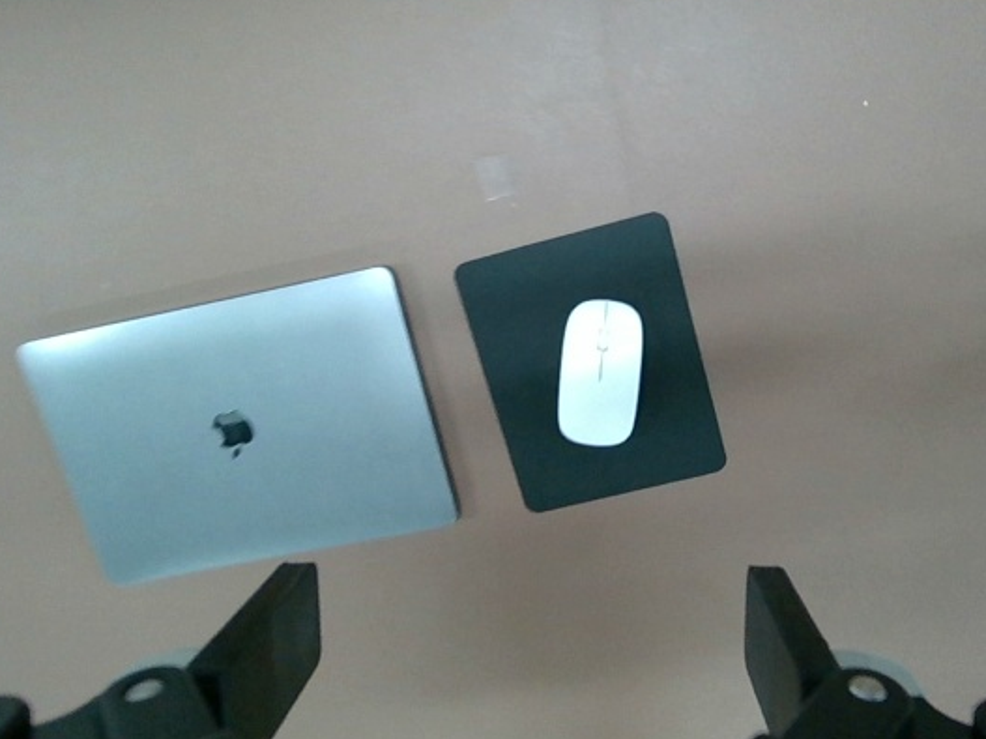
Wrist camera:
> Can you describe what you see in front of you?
I see a closed silver laptop with a dark apple logo on its lid, lying at a slight angle on the left. To its right is a dark mouse pad with a white computer mouse resting on it. The two dark fingers of my gripper show at the bottom corners of the view.
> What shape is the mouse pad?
A rectangle with rounded corners.
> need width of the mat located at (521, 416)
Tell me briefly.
Maybe 6.4 inches.
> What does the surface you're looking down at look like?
It's a plain, flat, brownish-beige surface.
